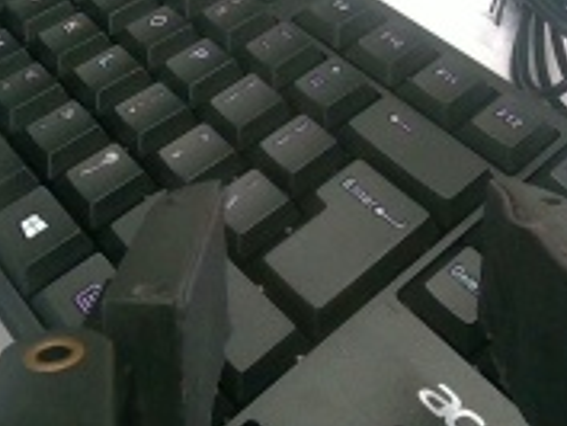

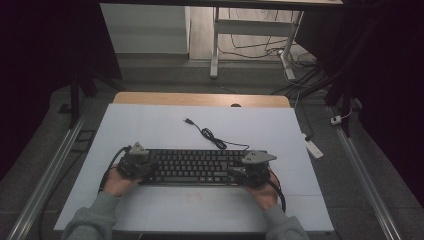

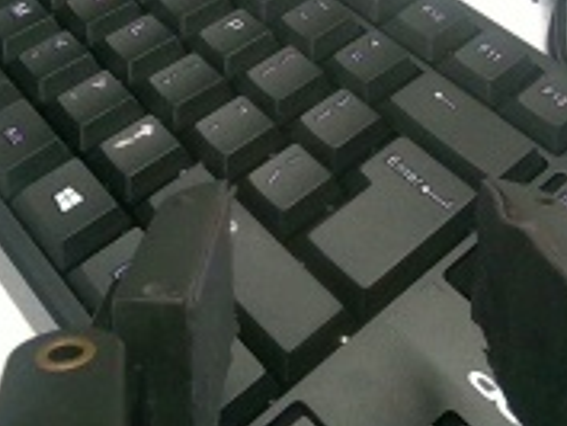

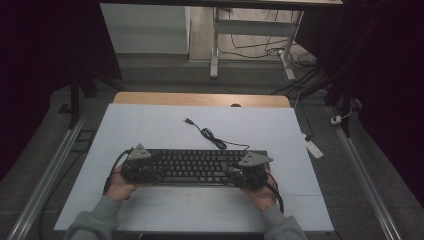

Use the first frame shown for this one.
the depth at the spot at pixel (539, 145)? 16.0 cm
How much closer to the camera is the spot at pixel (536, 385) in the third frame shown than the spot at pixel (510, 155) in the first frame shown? 7.4 cm
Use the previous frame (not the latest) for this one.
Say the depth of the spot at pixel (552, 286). 7.6 cm
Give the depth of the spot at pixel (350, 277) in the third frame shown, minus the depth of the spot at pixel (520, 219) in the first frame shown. 4.6 cm
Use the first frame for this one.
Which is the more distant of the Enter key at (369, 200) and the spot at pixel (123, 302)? the Enter key at (369, 200)
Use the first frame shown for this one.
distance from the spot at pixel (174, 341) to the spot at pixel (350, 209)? 8.0 cm
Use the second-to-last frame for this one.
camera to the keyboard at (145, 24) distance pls 17.4 cm
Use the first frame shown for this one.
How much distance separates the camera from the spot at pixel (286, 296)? 14.0 cm
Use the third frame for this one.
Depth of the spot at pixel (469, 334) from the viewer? 13.0 cm
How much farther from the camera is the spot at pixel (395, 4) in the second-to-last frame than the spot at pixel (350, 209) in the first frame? 2.9 cm
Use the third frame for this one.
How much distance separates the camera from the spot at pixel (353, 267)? 13.4 cm
